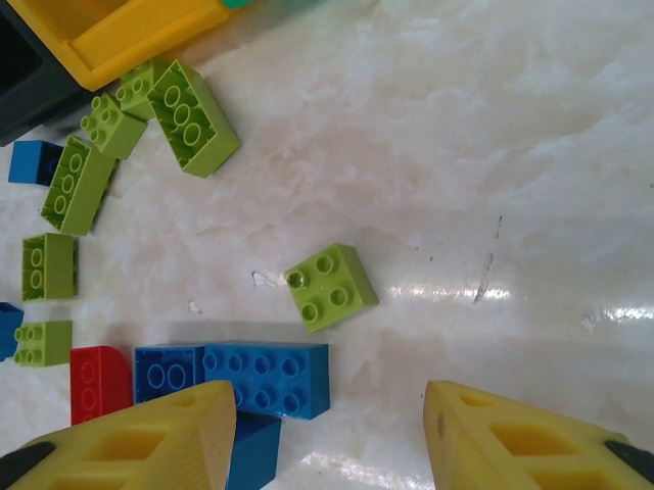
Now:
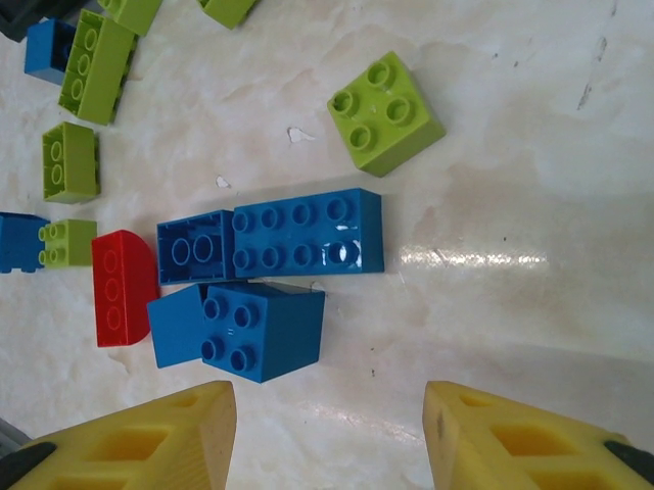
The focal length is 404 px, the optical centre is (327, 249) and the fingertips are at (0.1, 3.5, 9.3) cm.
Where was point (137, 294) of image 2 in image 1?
[112, 403]
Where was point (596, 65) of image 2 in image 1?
[485, 273]
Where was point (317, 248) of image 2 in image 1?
[274, 396]
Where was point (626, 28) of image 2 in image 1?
[506, 250]
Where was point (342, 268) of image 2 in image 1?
[294, 416]
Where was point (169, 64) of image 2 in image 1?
[147, 190]
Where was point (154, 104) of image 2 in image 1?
[133, 223]
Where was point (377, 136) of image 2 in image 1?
[323, 311]
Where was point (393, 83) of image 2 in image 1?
[336, 271]
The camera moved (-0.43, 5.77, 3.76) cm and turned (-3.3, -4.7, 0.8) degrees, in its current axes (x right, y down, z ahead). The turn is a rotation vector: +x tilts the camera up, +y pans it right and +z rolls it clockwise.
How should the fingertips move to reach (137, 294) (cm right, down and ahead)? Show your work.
In image 1: (112, 403)
Lens distortion: small
With the camera's turn undone = (112, 403) rotated by (3.3, 4.7, -0.8) degrees = (158, 374)
Shift in y = 374 − 294 = 80 px
Pixels from centre = 374 − 249 = 125 px
Depth = (focal length × move down − pixels from centre × move ahead) ÷ shift = (404 × 5.77 − 125 × 3.76) ÷ 80 = (2331.08 − 470) ÷ 80 = 1861.08 ÷ 80 = 23.3 cm
Right of the camera = (x − centre x) × depth ÷ focal length = (137 − 327) × 23.3 ÷ 404 = -11.0 cm
Down from the camera = (y − centre y) × depth ÷ focal length = (294 − 249) × 23.3 ÷ 404 = 2.6 cm
From the fingertips = (right, down, depth) − fingertips = (-11.0, 2.6, 23.3) − (0.1, 3.5, 9.3) = (-11.1, -0.9, 14.0) cm
Between the fingers? no
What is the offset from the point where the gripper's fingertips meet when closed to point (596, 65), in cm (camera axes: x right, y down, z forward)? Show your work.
In image 1: (485, 273)
Lens distortion: small
With the camera's turn undone = (485, 273) rotated by (3.3, 4.7, -0.8) degrees = (524, 248)
Shift in y = 248 − 65 = 183 px
Pixels from centre = 248 − 249 = -1 px
Depth = (focal length × move down − pixels from centre × move ahead) ÷ shift = (404 × 5.77 − (-1) × 3.76) ÷ 183 = (2331.08 − (-3.76)) ÷ 183 = 2334.84 ÷ 183 = 12.8 cm
Right of the camera ≈ 8.7 cm
Down from the camera ≈ -5.9 cm
From the fingertips = (right, down, depth) − fingertips = (8.7, -5.9, 12.8) − (0.1, 3.5, 9.3) = (8.6, -9.4, 3.5) cm
Between the fingers? no
